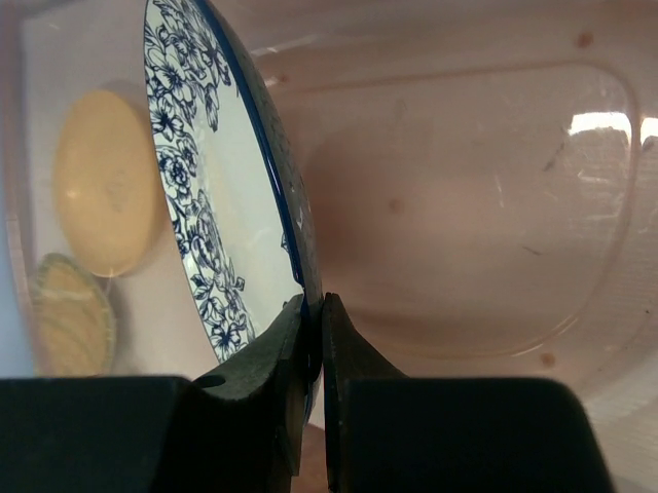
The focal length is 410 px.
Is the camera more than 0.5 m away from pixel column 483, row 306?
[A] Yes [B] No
B
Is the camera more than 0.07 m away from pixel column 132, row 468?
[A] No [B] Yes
A
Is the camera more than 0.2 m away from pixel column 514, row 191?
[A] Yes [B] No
A
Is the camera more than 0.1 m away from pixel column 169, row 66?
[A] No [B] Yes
B
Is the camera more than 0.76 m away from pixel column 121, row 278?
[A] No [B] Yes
A
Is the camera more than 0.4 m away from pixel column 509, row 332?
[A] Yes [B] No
B
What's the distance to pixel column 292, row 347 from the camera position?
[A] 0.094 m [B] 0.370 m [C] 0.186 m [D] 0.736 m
A
